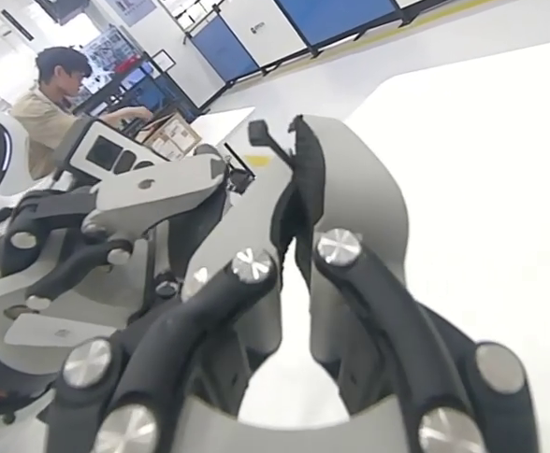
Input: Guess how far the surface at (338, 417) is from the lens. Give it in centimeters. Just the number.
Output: 34
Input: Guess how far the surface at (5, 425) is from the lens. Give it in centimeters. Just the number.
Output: 23
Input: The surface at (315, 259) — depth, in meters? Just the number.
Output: 0.09
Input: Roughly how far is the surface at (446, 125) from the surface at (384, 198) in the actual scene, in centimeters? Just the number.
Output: 46
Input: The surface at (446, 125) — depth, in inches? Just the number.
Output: 19
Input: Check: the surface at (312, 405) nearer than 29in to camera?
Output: Yep
